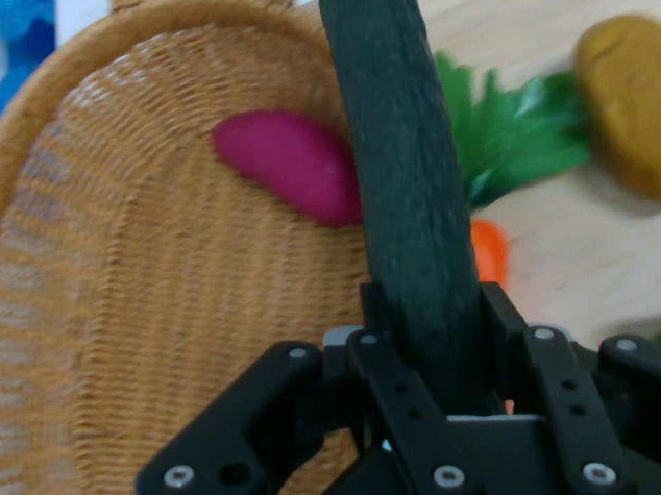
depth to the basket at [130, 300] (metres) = 0.381
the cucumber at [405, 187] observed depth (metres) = 0.175
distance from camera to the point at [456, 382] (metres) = 0.169
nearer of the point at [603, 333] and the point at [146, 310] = point at [603, 333]
